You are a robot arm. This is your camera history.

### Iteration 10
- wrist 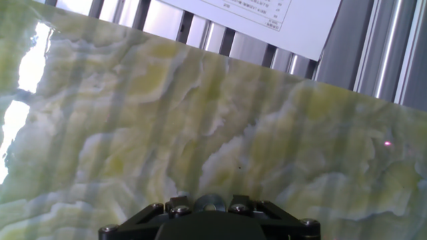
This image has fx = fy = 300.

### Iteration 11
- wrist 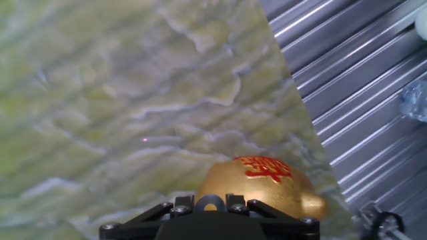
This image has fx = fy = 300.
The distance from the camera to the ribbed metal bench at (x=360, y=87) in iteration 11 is 44 cm.
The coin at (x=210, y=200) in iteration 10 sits 26 cm from the camera.
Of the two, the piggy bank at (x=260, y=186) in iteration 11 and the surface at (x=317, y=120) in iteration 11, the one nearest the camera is the piggy bank at (x=260, y=186) in iteration 11.
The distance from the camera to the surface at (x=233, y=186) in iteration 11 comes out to 32 cm.
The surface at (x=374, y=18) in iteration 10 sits 27 cm from the camera.
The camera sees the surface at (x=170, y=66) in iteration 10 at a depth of 26 cm.
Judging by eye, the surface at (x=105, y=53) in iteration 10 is 26 cm from the camera.
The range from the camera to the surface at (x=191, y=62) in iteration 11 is 36 cm.
